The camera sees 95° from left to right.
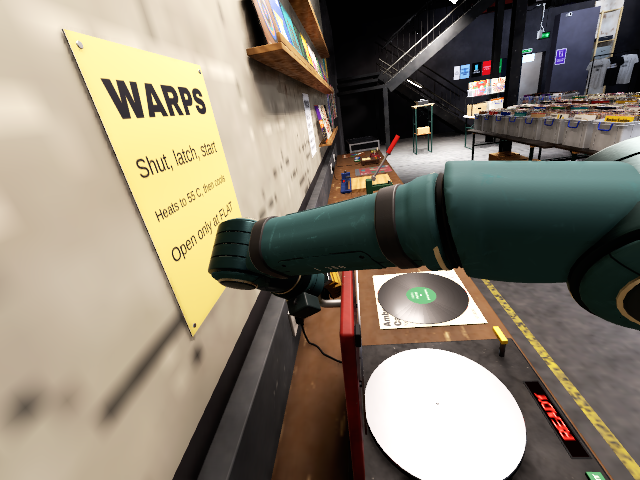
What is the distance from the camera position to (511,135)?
172.66 inches

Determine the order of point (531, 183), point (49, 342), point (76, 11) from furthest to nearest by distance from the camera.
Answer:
point (76, 11) > point (49, 342) > point (531, 183)

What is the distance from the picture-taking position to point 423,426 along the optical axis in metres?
0.57

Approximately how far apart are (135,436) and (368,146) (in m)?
4.95

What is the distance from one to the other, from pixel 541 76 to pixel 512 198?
45.614 ft

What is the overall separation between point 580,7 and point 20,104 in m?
14.50

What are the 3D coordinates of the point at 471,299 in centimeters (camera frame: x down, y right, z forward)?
(19.8, 50.3, 97.2)

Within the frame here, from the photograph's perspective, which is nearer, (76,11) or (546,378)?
(76,11)

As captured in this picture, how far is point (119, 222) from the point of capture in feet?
1.12

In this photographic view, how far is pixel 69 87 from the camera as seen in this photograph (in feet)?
0.97

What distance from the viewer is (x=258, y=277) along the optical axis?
314mm

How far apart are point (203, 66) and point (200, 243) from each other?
363 millimetres

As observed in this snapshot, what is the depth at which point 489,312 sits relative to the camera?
35.83 inches

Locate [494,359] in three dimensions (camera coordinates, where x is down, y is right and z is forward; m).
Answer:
(0.287, 0.418, 0.702)

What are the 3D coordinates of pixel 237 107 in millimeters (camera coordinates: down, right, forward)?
(-336, -209, 742)

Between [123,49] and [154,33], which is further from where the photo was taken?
[154,33]

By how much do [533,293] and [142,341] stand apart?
2644mm

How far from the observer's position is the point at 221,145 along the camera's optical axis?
621 mm

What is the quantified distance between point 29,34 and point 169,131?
0.615 feet

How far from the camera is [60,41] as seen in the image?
29.2cm

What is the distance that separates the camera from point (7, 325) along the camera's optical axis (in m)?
0.23

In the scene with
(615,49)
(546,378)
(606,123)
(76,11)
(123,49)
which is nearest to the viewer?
(76,11)

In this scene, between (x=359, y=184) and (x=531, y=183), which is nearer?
(x=531, y=183)
